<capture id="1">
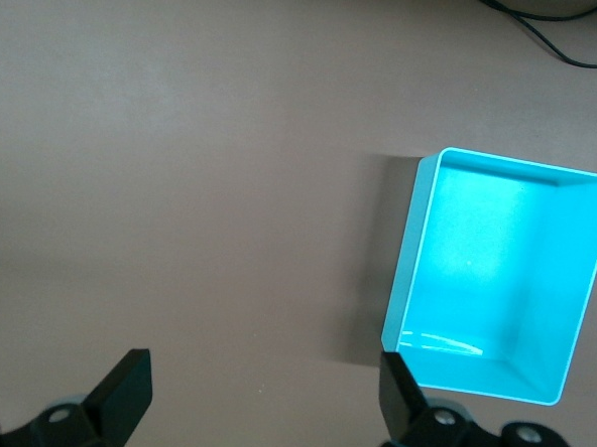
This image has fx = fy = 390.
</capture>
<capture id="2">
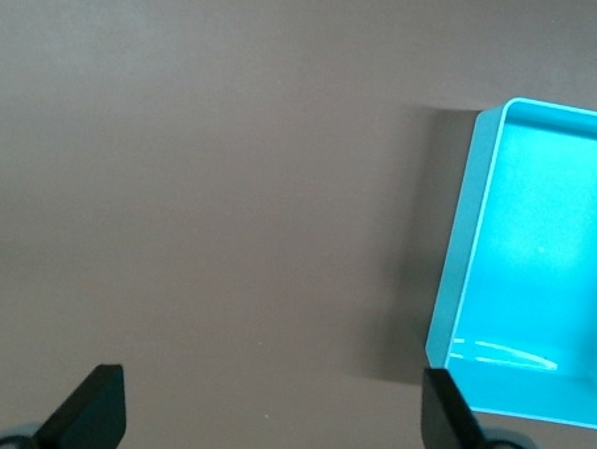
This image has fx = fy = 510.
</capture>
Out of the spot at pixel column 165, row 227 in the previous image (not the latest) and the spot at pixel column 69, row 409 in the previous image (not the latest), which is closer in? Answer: The spot at pixel column 69, row 409 in the previous image (not the latest).
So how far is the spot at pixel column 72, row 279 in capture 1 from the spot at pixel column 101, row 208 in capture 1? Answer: 4.9 inches.
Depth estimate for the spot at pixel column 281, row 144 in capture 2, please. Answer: 22.8 inches.
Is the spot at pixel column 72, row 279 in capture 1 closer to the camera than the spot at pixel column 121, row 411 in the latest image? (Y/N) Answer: N.
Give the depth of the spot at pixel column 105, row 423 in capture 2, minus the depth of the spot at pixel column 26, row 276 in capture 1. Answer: -17.9 inches.
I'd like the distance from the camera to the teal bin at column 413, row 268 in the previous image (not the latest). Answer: 20.6 inches.
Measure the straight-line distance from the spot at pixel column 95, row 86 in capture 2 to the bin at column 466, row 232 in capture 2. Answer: 17.4 inches.
